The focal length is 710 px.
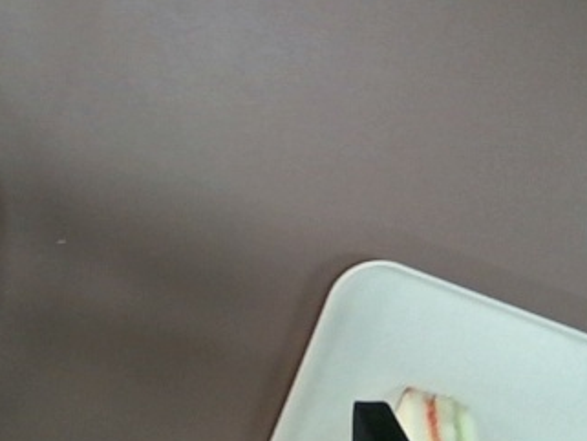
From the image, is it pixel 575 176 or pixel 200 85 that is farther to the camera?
pixel 575 176

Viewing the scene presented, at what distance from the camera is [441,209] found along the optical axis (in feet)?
1.574

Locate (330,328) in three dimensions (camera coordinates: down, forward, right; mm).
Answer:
(69, 477, 22)

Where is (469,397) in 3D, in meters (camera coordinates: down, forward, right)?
(0.115, 0.499, 0.113)

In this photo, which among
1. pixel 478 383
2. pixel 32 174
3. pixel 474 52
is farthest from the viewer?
pixel 478 383

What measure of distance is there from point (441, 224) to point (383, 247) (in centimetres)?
4.1

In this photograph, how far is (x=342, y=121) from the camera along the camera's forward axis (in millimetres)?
462

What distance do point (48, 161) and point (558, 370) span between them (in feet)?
1.184

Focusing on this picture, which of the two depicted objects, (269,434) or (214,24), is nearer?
(214,24)

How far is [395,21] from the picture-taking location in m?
0.457

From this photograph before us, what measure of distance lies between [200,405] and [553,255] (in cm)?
25.2

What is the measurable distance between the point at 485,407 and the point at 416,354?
59 mm

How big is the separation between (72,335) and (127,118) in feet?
0.482

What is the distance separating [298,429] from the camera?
485 mm

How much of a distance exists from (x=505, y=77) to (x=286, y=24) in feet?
0.478

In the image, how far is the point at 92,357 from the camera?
462 millimetres

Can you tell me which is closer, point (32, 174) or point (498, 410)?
point (32, 174)

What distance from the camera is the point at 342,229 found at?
47.2cm

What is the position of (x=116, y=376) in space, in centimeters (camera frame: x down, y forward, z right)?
(10.2, 46.6, -11.7)

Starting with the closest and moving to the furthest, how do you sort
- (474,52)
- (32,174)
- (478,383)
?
(32,174)
(474,52)
(478,383)

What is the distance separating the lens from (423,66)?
0.464m

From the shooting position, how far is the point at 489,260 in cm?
49.0

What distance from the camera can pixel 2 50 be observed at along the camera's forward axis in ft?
1.386
